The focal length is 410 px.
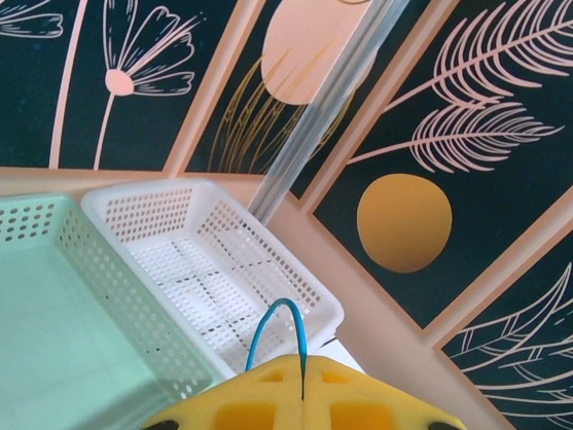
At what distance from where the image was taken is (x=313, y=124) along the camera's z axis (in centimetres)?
79.8

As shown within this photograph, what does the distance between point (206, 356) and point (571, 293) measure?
0.508 metres

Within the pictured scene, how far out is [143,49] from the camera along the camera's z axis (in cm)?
50.3

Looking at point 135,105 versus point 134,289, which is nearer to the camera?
point 134,289

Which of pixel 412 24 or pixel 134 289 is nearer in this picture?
pixel 134 289

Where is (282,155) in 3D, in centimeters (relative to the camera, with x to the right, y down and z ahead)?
(-0.8, -12.0, 83.4)

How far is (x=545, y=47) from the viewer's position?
1.854ft

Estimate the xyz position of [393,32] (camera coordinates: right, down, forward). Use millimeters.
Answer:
(185, -315, 705)

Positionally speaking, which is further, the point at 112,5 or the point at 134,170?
the point at 134,170

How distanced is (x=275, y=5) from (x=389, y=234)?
415mm

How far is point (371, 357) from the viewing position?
76.2 centimetres

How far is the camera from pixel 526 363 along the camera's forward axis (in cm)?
59.8

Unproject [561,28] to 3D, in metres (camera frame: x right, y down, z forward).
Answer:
(0.378, -0.257, 0.553)

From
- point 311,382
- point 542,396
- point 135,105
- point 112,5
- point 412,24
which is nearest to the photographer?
point 311,382

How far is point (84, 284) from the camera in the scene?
547mm

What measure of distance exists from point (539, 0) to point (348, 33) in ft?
0.941

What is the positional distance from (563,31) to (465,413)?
23.53 inches

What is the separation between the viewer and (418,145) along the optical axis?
0.690 metres

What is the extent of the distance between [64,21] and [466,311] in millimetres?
672

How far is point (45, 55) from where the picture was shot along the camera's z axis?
0.438m

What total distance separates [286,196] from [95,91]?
1.500 ft

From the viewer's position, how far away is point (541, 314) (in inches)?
22.95

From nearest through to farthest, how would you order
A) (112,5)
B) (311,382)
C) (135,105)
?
(311,382) < (112,5) < (135,105)
